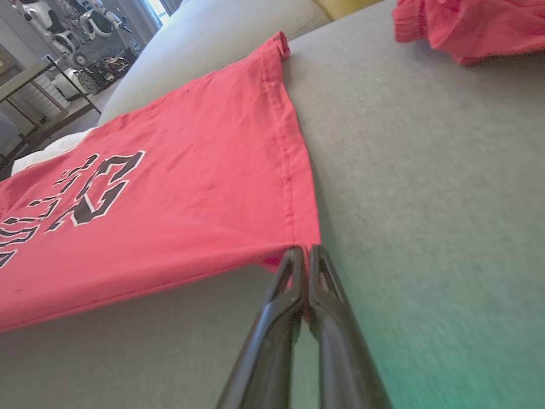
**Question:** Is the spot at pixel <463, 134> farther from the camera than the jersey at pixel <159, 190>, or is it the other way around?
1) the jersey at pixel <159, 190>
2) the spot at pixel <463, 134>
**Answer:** 1

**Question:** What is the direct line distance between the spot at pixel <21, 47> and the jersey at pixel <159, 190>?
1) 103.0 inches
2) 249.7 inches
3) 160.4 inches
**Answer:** 3

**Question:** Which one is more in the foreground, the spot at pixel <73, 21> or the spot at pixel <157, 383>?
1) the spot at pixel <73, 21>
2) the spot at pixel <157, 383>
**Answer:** 2

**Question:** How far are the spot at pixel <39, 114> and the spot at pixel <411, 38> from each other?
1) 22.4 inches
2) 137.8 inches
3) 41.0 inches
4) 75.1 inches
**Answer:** 2

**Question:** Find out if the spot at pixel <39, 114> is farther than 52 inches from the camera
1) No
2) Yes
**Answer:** 2

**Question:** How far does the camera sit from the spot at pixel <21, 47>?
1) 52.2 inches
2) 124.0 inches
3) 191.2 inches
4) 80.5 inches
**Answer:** 2

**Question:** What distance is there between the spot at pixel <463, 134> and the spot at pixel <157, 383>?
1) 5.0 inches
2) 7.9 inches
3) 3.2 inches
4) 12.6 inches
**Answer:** 2

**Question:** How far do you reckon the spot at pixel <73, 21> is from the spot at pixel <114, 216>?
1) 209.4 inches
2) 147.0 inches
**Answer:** 2

